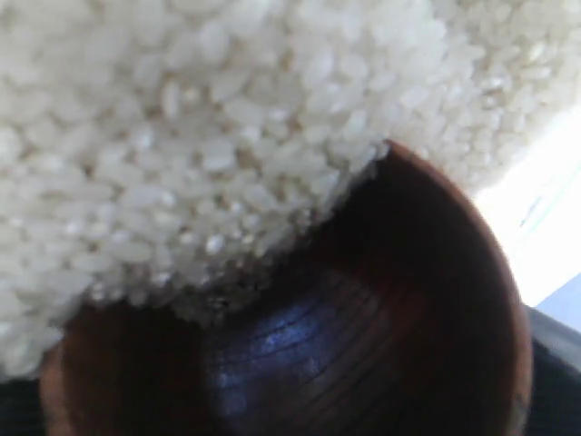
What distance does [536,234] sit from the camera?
21.5cm

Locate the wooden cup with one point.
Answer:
(408,301)

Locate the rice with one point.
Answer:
(182, 136)
